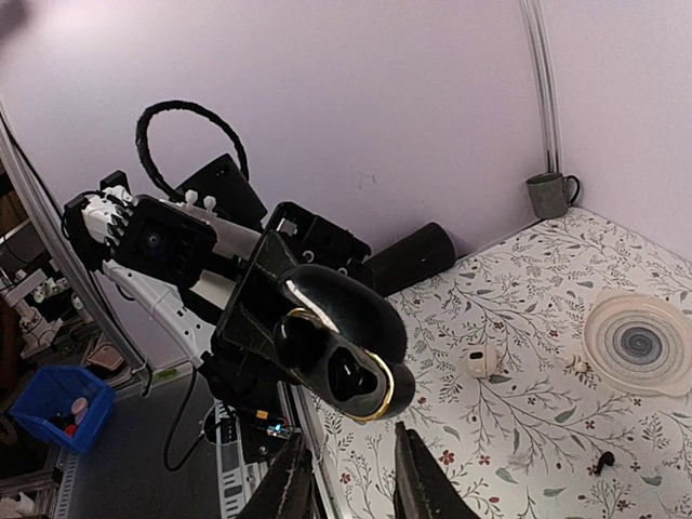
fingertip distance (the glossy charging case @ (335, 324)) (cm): 3.5
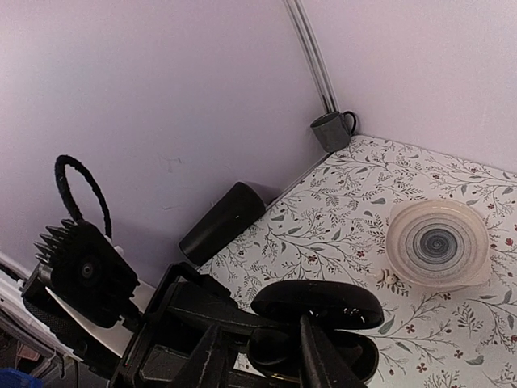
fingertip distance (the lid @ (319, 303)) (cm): 2.4
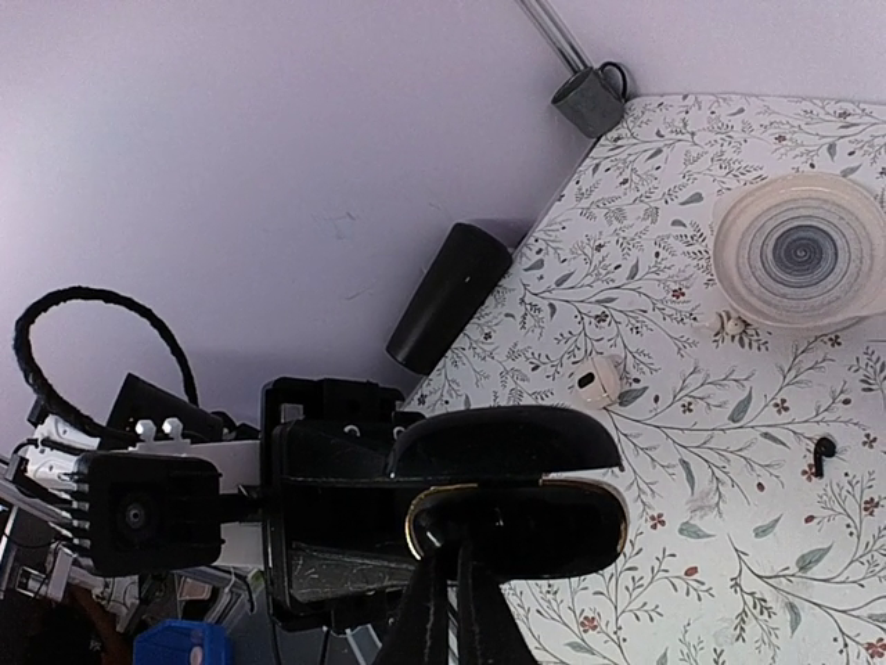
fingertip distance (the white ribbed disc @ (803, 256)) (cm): 43.4
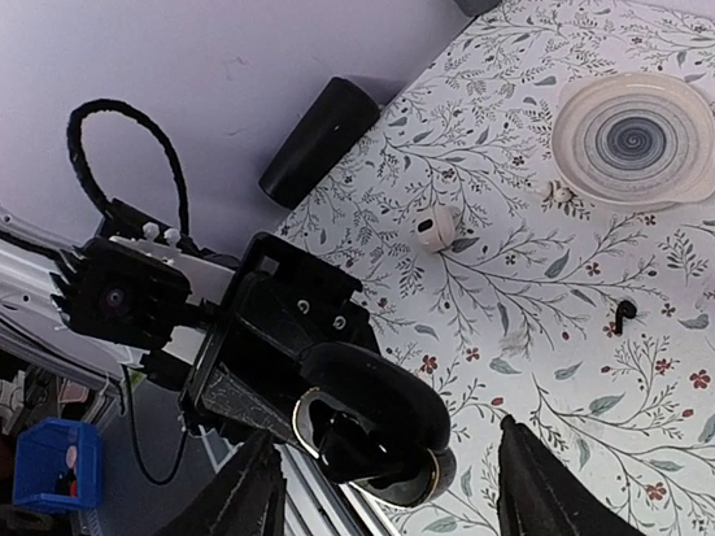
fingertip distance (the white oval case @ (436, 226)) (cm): 39.1
